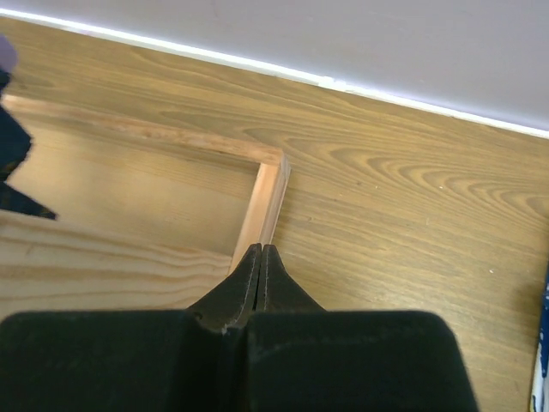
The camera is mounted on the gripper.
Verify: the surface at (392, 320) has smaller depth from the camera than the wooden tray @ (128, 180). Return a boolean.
True

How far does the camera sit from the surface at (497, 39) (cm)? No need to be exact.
23 centimetres

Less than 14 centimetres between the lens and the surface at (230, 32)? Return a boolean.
False

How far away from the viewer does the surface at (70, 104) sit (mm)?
385 millimetres

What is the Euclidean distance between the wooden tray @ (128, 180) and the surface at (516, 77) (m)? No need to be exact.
0.36 metres

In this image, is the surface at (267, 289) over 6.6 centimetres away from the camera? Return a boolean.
True

